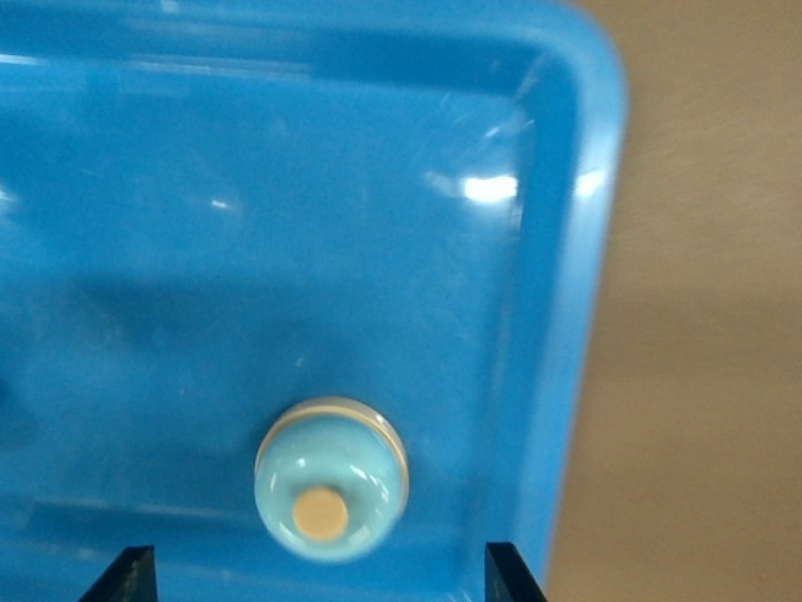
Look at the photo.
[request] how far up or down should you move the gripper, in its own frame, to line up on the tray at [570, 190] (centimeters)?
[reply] 11.0 cm up.
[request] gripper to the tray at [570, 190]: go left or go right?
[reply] Right.
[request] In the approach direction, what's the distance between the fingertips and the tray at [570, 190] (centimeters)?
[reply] 3.8 cm.
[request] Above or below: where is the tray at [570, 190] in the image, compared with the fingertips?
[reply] Above.
